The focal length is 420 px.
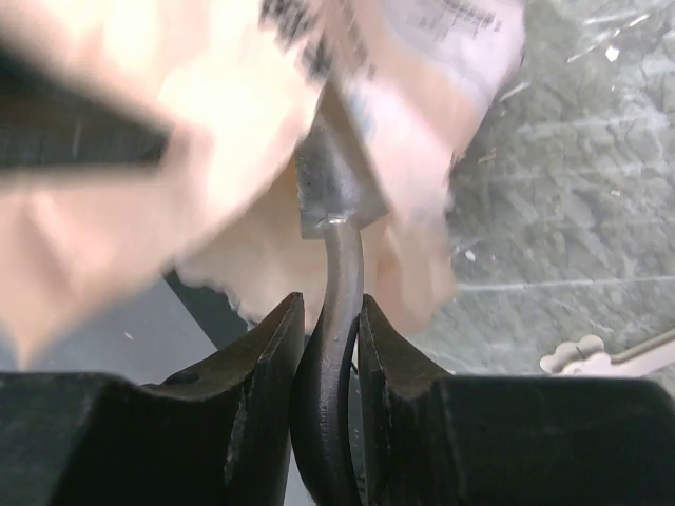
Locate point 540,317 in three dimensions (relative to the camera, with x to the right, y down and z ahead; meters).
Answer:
(0.140, 0.048, 0.296)

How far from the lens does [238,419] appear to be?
63 millimetres

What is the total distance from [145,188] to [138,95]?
19 mm

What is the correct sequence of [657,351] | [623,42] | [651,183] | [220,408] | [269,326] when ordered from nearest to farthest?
[220,408] < [269,326] < [623,42] < [651,183] < [657,351]

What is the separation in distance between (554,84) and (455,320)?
6.83 inches

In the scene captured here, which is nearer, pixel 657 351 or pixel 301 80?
pixel 301 80

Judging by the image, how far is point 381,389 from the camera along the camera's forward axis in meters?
0.068

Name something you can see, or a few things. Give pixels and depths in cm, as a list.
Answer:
- metal scoop (329,190): 12.4 cm

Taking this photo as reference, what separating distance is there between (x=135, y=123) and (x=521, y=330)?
292 mm

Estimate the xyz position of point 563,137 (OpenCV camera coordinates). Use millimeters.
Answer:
(131, -68, 247)

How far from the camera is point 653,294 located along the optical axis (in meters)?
0.268

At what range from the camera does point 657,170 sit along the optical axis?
0.240m

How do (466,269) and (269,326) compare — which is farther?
(466,269)

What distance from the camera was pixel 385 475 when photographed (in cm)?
6.7

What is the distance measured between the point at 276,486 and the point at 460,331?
0.811 feet

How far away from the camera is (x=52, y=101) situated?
0.083m

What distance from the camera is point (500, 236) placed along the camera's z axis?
28.2cm

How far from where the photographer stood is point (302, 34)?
0.090 m
